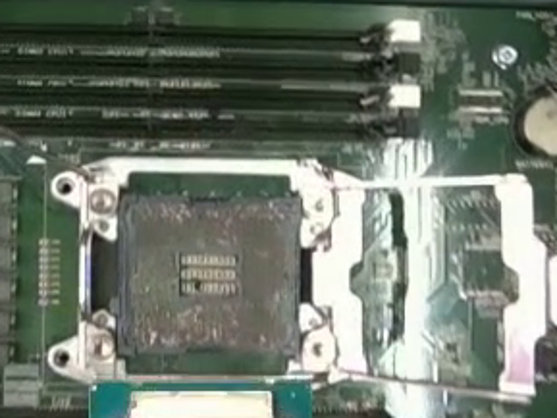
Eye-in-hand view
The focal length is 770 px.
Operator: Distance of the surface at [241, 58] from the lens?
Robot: 9.9 inches.
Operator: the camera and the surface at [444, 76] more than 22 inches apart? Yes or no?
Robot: No.
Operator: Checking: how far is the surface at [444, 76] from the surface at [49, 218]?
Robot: 5.5 inches.
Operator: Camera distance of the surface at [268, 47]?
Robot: 10.0 inches.
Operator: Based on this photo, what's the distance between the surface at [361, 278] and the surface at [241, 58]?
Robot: 3.2 inches.
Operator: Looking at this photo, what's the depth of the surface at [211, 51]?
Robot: 9.8 inches.
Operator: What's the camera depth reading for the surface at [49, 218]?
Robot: 9.5 inches.
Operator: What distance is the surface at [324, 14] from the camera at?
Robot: 10.1 inches.
